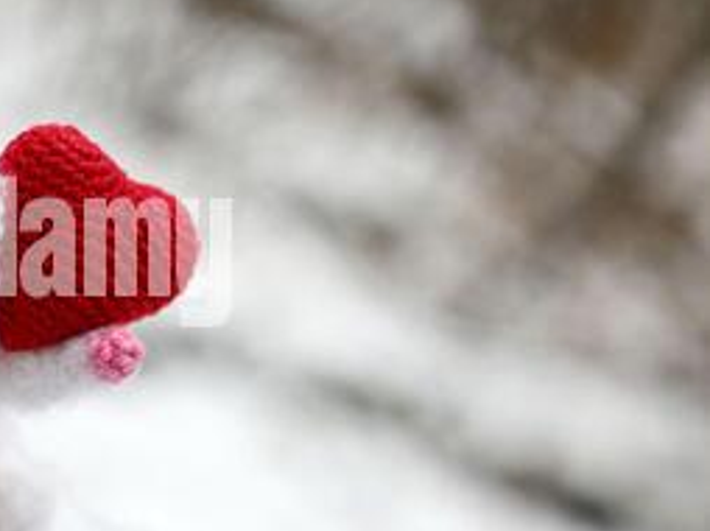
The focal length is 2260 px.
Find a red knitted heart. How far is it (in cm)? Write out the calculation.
Pixel: (107, 241)
Endpoints: (54, 124), (102, 325)
Apparent span = √((102 − 54)² + (325 − 124)²) = 207 px
Actual span ≈ 3.6 cm
Distance from the camera = focal length × actual span ÷ apparent span = 2260 × 3.6 ÷ 207 = 39.3 cm
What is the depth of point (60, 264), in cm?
39.0
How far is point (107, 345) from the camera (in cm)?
39.0
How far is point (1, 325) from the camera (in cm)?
39.6
